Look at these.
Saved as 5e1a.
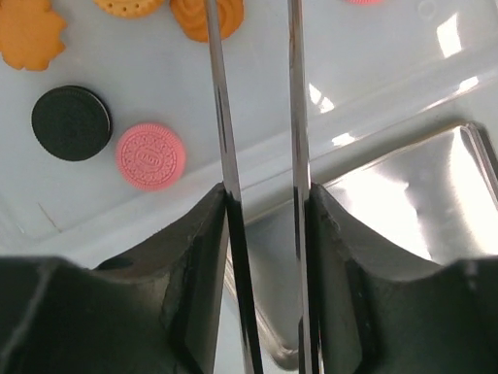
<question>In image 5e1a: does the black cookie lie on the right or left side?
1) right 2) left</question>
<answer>2</answer>
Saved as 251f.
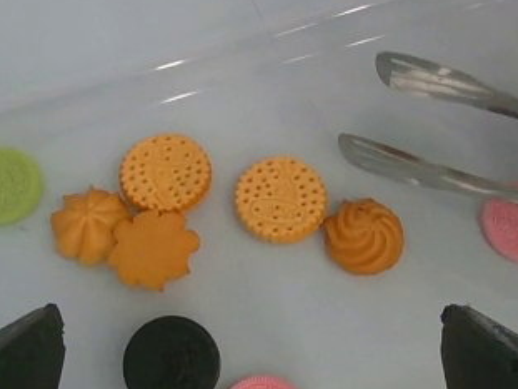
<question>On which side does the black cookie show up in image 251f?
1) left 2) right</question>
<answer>1</answer>
